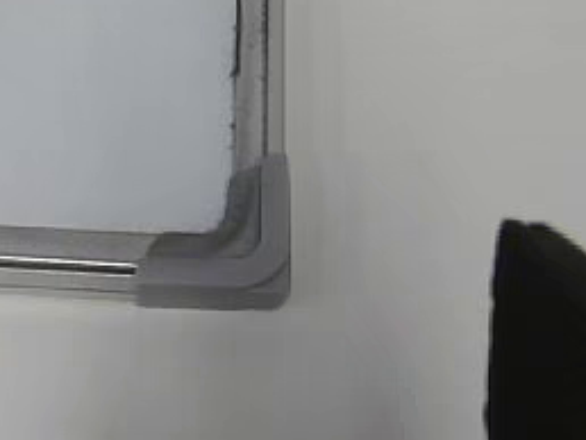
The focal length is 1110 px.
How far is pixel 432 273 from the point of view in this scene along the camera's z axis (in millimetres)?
353

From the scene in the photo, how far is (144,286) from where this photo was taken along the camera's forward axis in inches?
12.88

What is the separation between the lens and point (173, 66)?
373 millimetres

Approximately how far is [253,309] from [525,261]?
231 millimetres

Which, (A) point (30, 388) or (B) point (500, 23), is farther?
(B) point (500, 23)

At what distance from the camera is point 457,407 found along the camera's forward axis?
0.333 meters

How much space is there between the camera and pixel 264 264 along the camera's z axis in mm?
332

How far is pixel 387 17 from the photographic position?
40.1cm

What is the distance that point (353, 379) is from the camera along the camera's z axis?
0.334m

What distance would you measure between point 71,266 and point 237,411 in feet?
0.208

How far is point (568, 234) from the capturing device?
0.364 meters

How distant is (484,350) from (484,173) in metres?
0.061

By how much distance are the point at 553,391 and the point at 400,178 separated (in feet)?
0.858

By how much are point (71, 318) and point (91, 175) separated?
0.046 metres

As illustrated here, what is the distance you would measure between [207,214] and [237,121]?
3.5 cm

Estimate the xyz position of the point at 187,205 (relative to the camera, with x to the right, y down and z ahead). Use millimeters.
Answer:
(-33, -4, 346)

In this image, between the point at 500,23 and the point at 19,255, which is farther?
the point at 500,23

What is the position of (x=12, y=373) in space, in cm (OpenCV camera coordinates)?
(-8.0, 4.4, 32.3)

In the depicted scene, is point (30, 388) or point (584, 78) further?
point (584, 78)

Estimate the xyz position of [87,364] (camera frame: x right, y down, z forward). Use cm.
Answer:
(-6.0, 4.1, 32.7)

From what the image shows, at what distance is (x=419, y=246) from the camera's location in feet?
1.170
